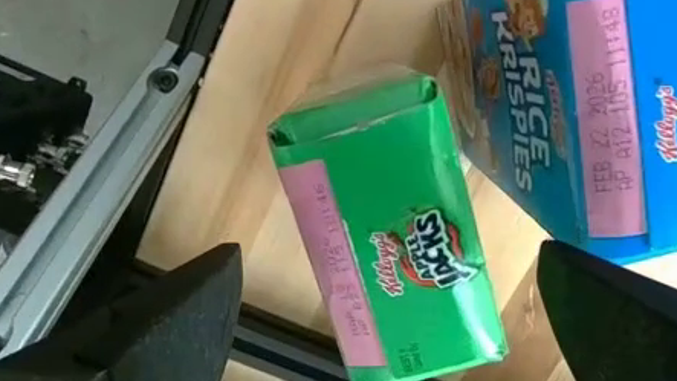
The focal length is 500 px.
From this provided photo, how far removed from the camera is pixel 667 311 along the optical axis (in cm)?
7.0

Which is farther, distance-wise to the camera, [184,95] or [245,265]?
[245,265]

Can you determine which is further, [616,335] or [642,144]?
[642,144]

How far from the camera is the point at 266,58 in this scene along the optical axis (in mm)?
226

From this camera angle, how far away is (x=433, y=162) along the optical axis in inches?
4.32

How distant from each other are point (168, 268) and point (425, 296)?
0.17 metres

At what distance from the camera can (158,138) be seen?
20.9 centimetres

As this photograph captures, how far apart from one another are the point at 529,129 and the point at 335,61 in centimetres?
11.1

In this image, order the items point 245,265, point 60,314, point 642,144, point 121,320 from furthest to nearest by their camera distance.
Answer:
point 245,265, point 60,314, point 642,144, point 121,320

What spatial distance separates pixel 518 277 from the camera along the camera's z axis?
0.26 metres

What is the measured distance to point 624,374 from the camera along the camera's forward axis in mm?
78

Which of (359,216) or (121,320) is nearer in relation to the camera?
(121,320)

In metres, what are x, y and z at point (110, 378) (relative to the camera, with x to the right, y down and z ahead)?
(-0.027, 0.022, 0.059)

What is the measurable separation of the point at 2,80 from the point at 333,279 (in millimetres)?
343

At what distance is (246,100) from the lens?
23.2cm

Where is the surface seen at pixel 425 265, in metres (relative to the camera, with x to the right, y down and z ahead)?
(0.021, 0.018, 0.117)

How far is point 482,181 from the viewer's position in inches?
9.50

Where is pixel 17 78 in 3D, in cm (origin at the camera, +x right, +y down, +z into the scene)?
(-23.5, -8.2, 36.3)

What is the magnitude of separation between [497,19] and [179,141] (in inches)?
6.19

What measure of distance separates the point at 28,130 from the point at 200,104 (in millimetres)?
166

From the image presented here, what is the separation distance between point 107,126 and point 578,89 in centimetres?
17.2

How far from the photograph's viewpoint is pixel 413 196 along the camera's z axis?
0.11 meters

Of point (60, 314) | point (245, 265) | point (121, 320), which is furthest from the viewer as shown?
point (245, 265)
